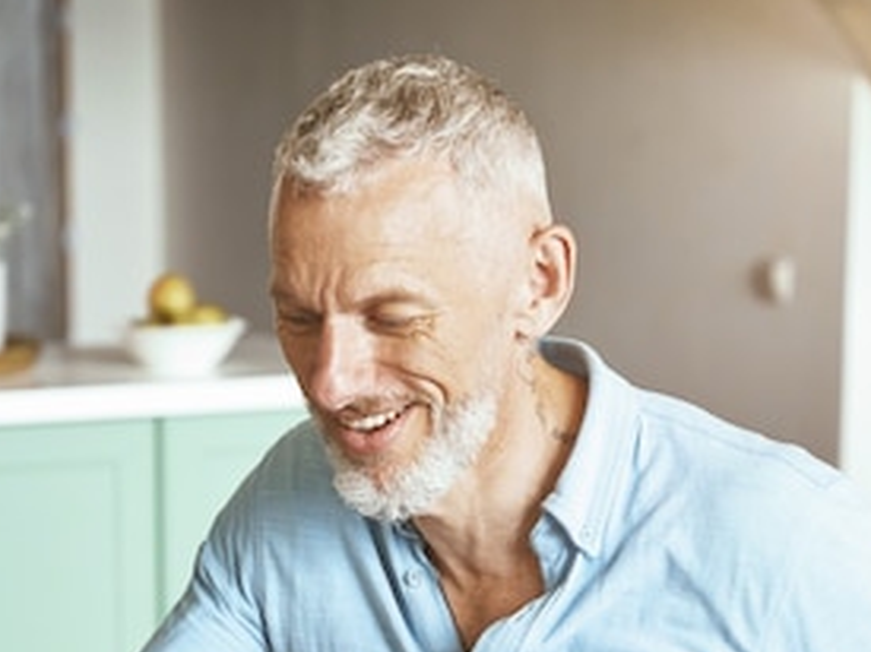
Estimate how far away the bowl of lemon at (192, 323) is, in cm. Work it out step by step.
Opposite edges: (148, 287), (232, 350)
True span ≈ 16.3 cm
Span in pixels = √((232 - 148)² + (350 - 287)²) = 105 px
Focal length ≈ 2680 px
Depth = focal length · true span / span in pixels = 2680 · 16.3 / 105 = 416.0 cm
